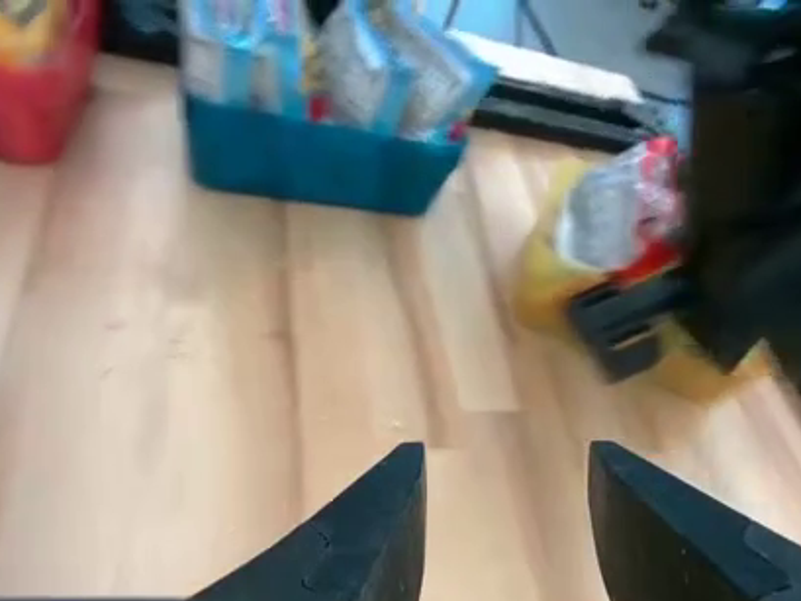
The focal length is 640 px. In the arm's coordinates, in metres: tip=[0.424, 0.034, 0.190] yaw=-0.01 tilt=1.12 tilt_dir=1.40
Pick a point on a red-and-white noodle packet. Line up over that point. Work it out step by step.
Red-and-white noodle packet: pixel (635, 188)
Spot straight below the gripper: below the picture
Error right in the picture ≈ 0.128 m
Error up in the picture ≈ 0.267 m
Picture right, in the arm's axes = (cos(yaw), sin(yaw)) = (cos(-0.01), sin(-0.01)) = (1.000, -0.010)
Picture up, in the arm's axes = (-sin(yaw), cos(yaw)) = (0.010, 1.000)
Move = error right * picture right + error up * picture up = 0.128 * (1.000, -0.010) + 0.267 * (0.010, 1.000) = (0.131, 0.266) m
Goal = tip + move = (0.424, 0.034) + (0.131, 0.266) = (0.555, 0.300) m
Length of the move = sqrt(0.131^2 + 0.266^2) = 0.297 m
Lined up to begin with (within 0.02 m)? 0.297 >= 0.02, so no
